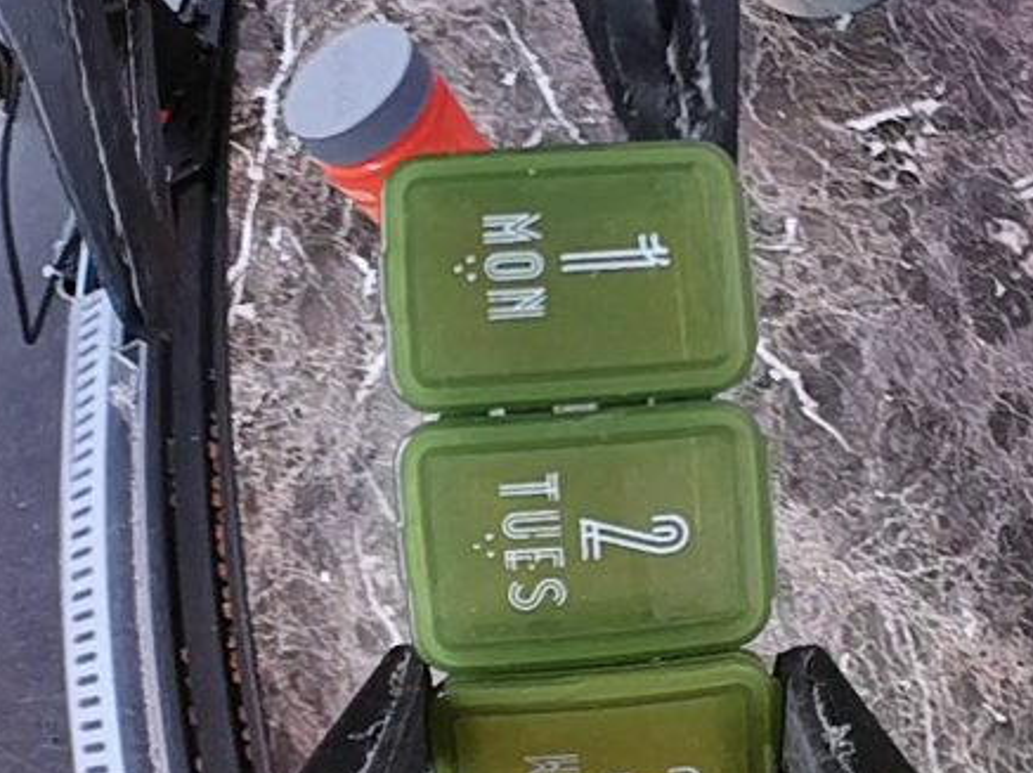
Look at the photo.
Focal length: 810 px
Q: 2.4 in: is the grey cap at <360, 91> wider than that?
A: No.
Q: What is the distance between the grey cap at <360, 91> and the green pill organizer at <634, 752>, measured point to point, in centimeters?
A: About 21.8 cm.
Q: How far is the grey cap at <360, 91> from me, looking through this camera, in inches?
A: 9.8 in.
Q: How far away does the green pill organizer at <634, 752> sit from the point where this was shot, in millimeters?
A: Close to 79 mm.
